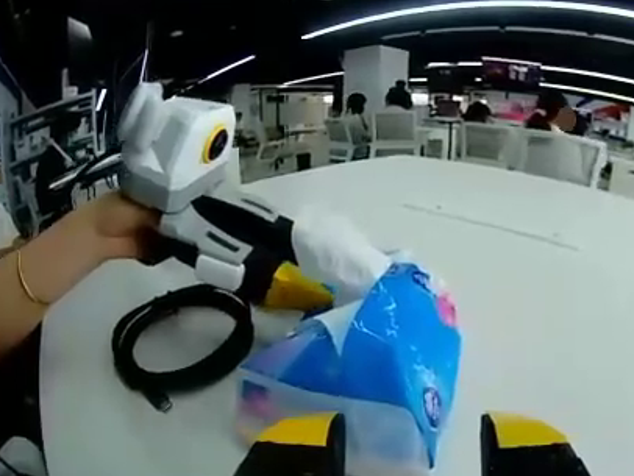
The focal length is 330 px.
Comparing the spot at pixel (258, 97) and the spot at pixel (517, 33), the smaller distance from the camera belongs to the spot at pixel (517, 33).
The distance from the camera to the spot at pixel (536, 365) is 17.6 cm.
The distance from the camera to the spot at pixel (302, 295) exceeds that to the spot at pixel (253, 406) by 10.5 cm.
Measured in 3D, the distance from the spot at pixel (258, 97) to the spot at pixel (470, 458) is 620.9 cm.
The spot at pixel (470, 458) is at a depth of 12.7 cm.
